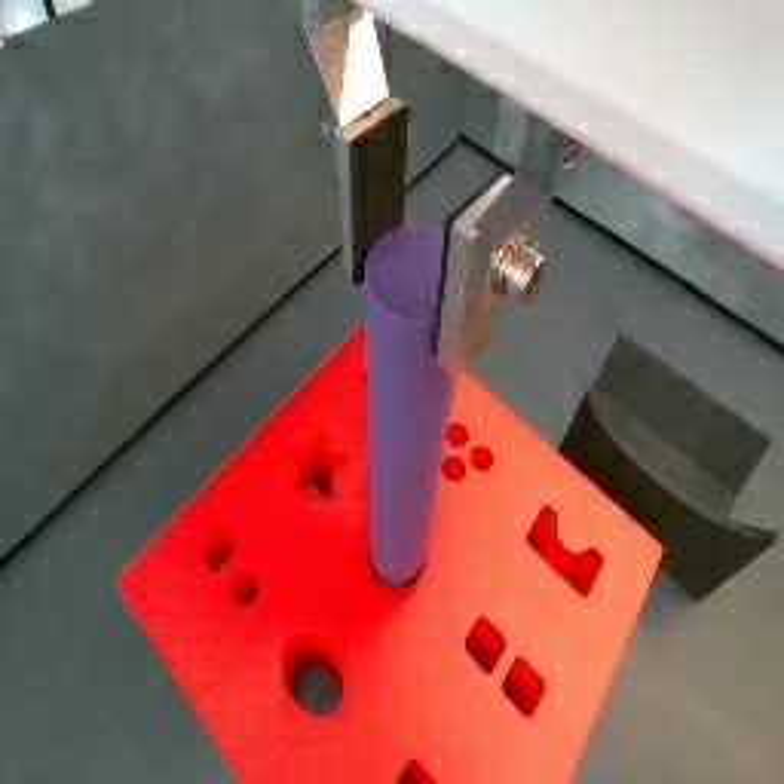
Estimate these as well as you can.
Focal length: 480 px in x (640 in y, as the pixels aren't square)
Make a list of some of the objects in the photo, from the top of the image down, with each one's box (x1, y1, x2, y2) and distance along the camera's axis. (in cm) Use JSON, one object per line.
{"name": "red board with holes", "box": [119, 334, 662, 784], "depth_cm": 26.4}
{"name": "black curved block", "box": [560, 337, 778, 597], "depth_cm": 38.0}

